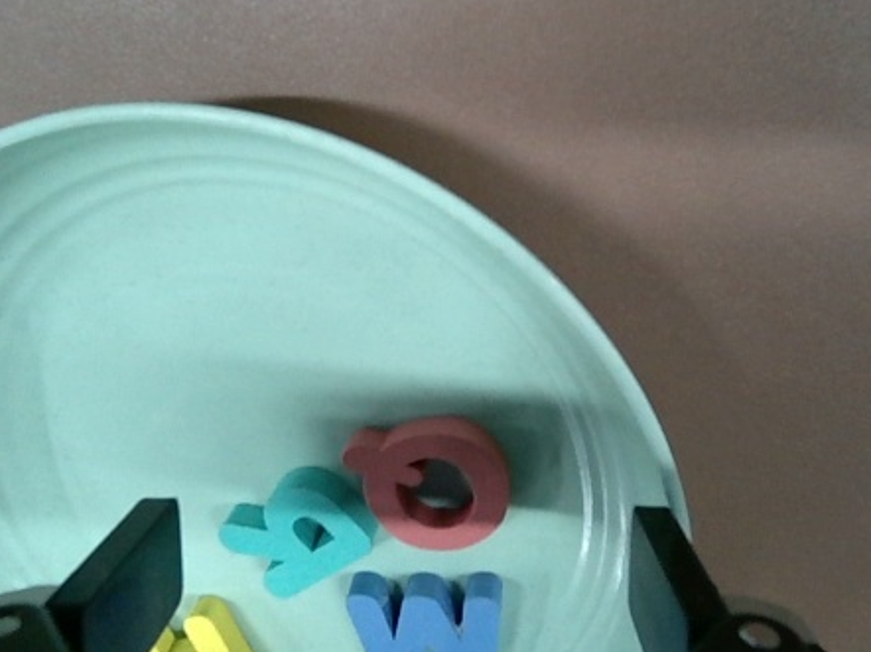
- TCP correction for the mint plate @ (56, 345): Left 87 millimeters; up 38 millimeters
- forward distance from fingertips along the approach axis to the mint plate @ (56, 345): 24 millimeters
